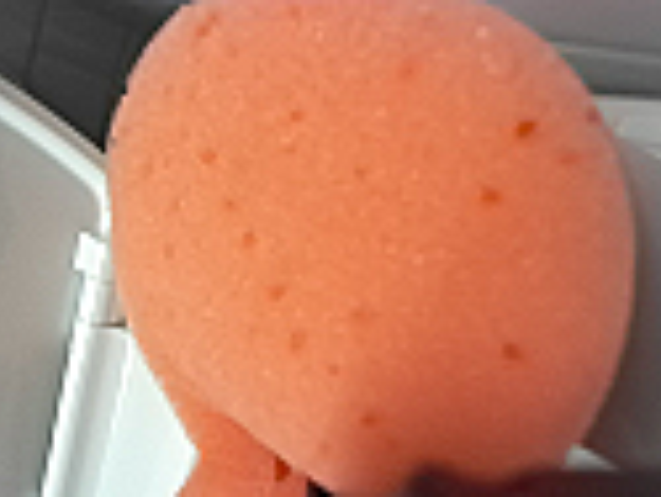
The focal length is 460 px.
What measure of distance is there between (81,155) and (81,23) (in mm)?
276

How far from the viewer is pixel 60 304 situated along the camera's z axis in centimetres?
21.6

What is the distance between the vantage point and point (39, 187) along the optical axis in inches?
7.86

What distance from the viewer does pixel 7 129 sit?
18.6 cm

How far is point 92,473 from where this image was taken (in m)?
0.22

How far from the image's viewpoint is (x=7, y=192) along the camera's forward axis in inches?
7.58

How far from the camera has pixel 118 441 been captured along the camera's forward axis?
0.22m

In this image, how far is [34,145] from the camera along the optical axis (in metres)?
0.19

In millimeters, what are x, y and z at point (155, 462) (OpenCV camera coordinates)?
(-82, 100, 207)

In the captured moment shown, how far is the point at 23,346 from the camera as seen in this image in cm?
20.9

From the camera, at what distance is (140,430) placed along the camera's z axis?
0.21m

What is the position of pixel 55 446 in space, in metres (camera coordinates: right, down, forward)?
(-0.137, 0.099, 0.216)

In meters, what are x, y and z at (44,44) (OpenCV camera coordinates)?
(-0.246, -0.176, 0.375)

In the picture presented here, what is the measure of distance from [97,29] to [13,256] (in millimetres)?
294

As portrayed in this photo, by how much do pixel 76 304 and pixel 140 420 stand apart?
2.59 inches
